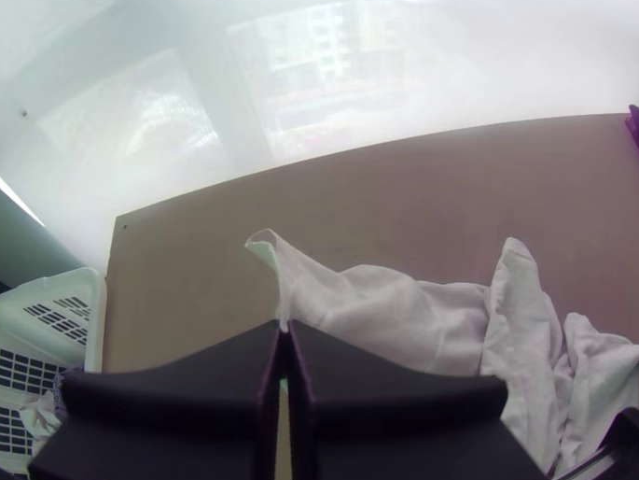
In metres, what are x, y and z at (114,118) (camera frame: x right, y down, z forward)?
(-0.369, -0.228, 0.472)

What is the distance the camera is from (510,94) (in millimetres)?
595

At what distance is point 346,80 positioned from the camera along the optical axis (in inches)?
21.36

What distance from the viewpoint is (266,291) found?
334mm

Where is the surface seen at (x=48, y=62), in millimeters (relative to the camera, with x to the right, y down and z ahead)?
(-434, -302, 324)

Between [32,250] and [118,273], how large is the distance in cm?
67.3

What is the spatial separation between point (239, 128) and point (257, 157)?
0.084 m

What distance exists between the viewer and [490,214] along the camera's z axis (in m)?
0.342

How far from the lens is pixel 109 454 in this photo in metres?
0.029

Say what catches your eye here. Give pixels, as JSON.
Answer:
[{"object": "t-shirt", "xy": [408, 314]}]

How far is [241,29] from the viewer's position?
423 mm

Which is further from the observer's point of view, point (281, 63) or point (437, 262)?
point (281, 63)

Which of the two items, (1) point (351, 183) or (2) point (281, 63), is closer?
(1) point (351, 183)

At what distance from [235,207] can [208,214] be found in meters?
0.038

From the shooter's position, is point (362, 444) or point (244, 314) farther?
point (244, 314)

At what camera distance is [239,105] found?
0.538 metres

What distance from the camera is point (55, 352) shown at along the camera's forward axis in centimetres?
51.0

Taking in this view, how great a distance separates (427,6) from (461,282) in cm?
48.1
